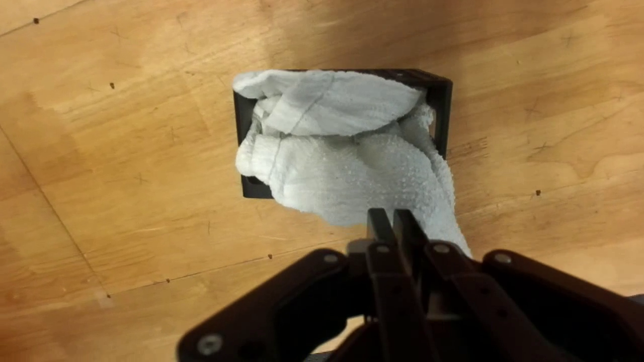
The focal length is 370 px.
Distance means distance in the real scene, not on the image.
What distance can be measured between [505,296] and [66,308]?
56.0cm

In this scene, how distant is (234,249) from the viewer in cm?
42.8

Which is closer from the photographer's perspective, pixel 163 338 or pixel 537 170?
pixel 537 170

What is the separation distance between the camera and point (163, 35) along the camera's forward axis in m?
0.351

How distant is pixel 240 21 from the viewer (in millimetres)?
341

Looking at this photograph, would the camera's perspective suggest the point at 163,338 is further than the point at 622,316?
Yes

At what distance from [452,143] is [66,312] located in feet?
1.715

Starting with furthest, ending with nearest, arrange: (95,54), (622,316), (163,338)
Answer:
(163,338) → (95,54) → (622,316)

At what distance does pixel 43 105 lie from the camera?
0.386 metres

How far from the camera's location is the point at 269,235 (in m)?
0.418

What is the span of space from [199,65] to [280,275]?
30.4 centimetres

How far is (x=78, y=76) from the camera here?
1.220ft

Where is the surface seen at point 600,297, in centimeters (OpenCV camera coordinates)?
(7.5, 3.1, 10.0)

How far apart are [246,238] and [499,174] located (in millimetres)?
279

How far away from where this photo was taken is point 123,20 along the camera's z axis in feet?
1.145

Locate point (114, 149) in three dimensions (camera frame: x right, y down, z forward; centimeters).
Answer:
(-22.4, -3.7, 39.6)

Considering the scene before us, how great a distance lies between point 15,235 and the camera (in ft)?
1.464
